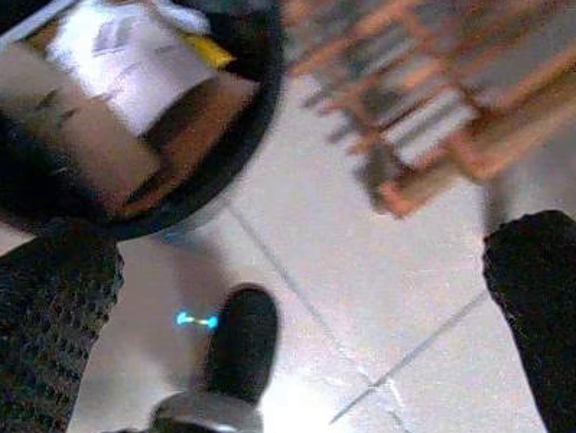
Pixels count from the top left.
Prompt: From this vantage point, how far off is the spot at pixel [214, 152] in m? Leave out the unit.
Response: 0.462

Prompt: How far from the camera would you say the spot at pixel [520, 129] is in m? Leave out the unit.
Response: 0.324

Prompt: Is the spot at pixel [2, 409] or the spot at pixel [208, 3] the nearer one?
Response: spot at pixel [2, 409]

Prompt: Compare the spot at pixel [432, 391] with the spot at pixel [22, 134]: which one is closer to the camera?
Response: spot at pixel [22, 134]

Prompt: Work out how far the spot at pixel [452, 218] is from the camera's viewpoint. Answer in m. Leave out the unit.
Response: 0.641

